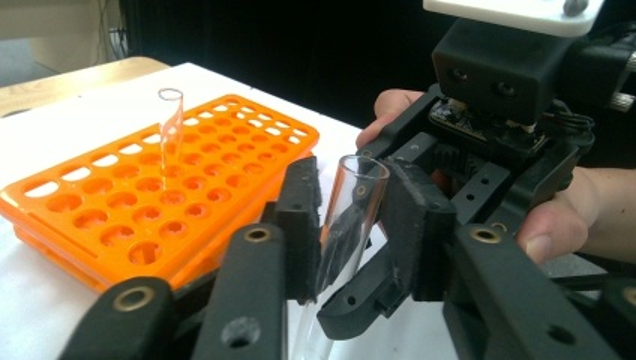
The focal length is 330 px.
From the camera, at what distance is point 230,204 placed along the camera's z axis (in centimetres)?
23.6

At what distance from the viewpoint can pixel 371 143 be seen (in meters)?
0.153

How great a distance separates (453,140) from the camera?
5.68 inches

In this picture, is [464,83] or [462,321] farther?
[464,83]

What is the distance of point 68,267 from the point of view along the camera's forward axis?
0.681ft

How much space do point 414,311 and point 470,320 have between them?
0.683 feet

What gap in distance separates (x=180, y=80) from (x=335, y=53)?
0.666 meters

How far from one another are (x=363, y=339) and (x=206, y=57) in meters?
1.323

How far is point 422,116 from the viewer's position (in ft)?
0.510

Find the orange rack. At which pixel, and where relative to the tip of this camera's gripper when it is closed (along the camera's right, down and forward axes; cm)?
[150,203], offset (-12.3, 1.4, 10.9)

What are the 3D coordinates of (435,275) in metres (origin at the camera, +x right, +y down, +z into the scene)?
(0.028, 0.022, 0.077)

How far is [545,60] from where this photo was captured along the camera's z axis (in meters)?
0.101

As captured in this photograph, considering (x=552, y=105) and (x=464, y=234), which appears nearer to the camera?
(x=464, y=234)

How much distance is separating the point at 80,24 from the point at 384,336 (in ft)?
6.042

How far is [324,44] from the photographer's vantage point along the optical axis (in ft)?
3.432

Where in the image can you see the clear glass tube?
[345,225]

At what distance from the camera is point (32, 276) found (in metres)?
0.213

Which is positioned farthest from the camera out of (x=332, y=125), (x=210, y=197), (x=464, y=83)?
(x=332, y=125)

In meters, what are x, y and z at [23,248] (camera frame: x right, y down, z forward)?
(-0.206, 0.048, 0.226)
